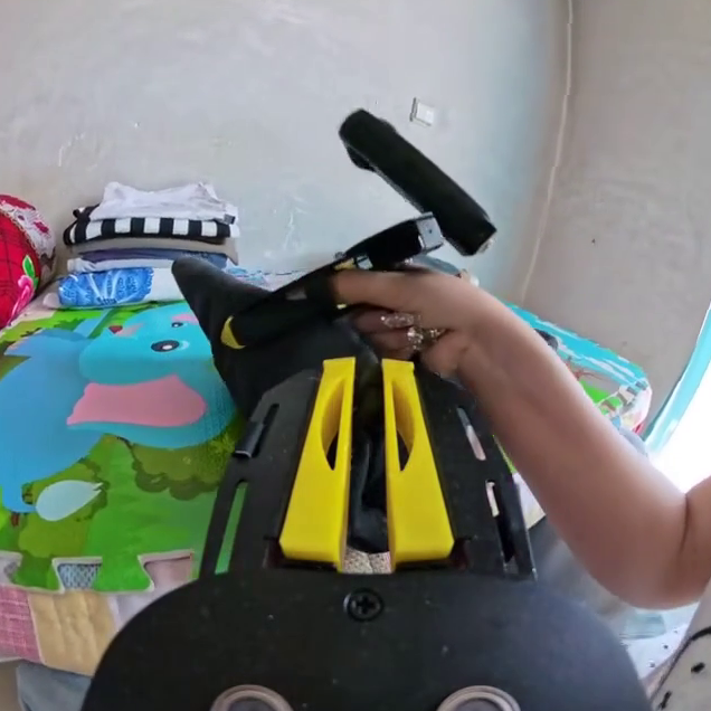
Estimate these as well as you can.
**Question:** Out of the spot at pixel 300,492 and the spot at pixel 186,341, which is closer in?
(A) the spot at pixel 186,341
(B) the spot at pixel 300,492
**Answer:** B

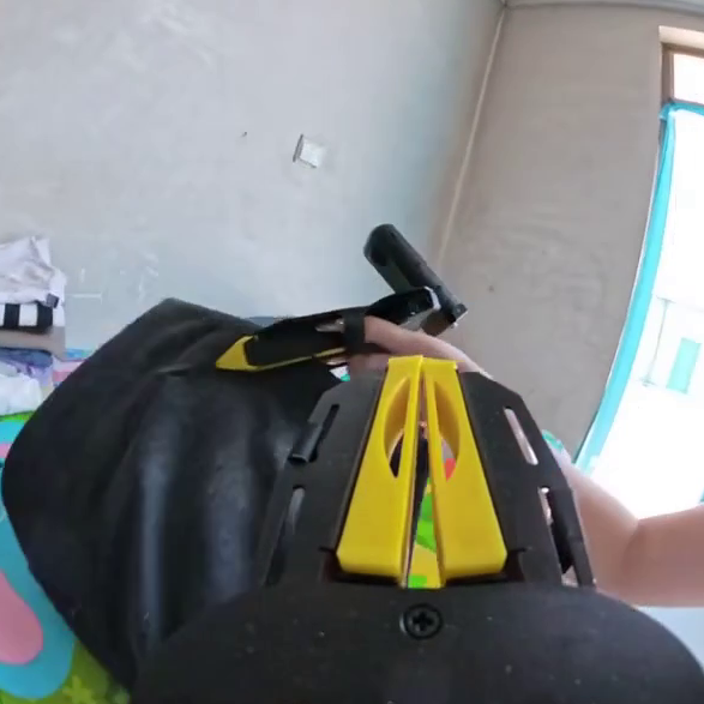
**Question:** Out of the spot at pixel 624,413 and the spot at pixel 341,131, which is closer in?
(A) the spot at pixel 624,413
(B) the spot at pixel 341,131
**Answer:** B

